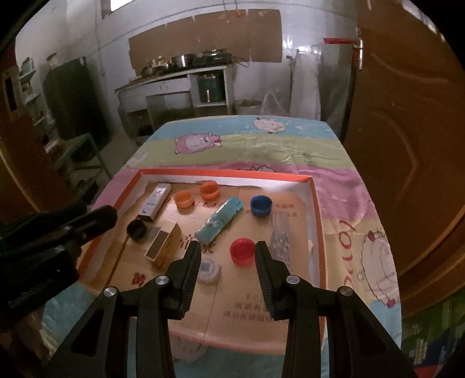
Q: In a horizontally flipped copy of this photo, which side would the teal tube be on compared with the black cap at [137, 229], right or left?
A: left
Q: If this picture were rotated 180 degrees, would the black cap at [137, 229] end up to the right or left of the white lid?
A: right
